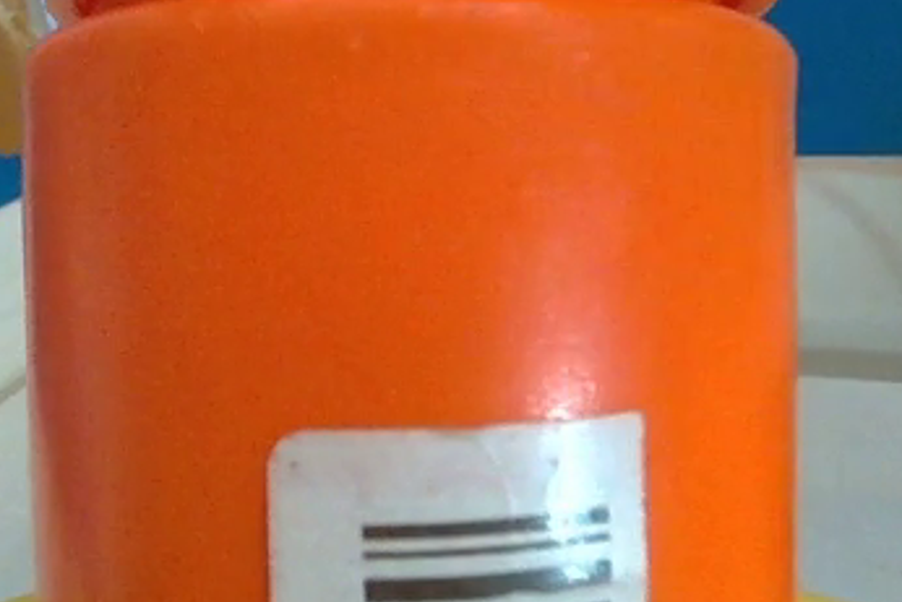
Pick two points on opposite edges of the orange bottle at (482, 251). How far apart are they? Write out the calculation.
Physical span ≈ 4.6 cm
Opposite edges: (27, 257), (793, 248)
Span in pixels = √((793 - 27)² + (257 - 248)²) = 766 px
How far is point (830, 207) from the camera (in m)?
0.649
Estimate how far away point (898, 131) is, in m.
0.618
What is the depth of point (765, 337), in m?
0.059
